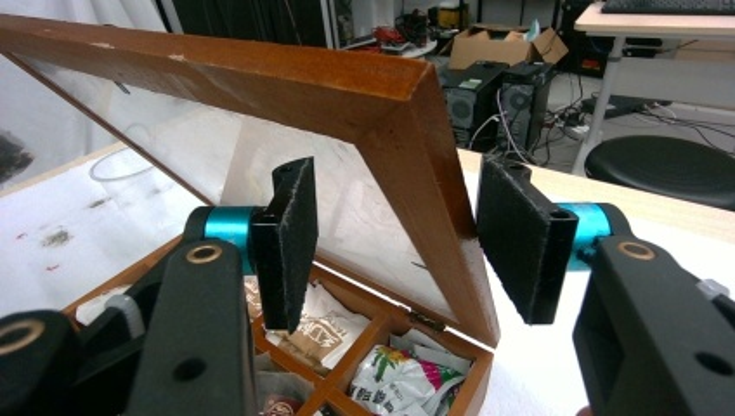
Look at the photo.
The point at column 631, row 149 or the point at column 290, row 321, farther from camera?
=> The point at column 631, row 149.
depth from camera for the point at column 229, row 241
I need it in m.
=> 0.083 m.
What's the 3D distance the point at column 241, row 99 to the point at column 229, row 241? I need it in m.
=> 0.040 m.
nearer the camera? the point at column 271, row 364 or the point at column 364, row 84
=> The point at column 364, row 84.
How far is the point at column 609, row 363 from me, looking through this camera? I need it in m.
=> 0.069 m.
